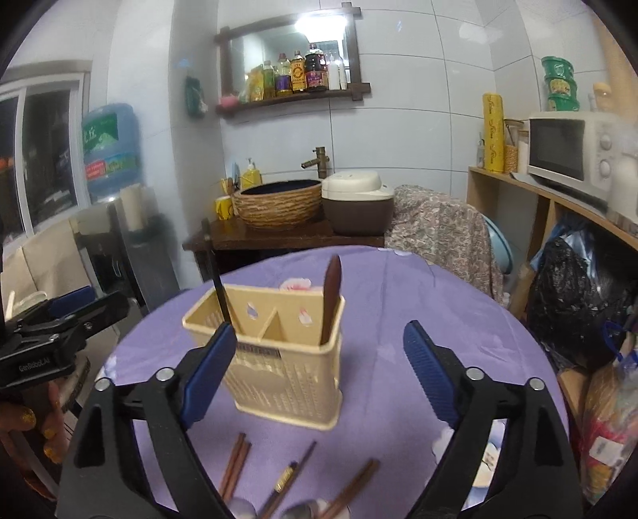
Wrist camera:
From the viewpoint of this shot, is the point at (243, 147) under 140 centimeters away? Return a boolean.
true
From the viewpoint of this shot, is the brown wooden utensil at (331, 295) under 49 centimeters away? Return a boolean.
true
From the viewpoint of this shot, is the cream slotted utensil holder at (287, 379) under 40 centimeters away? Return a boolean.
true
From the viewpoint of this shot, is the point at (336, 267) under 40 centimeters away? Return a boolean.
true
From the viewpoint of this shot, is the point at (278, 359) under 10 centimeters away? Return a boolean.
false
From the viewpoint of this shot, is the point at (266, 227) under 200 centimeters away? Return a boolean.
true
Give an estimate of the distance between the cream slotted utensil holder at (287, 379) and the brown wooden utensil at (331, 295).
8 centimeters
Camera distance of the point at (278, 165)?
116 centimeters
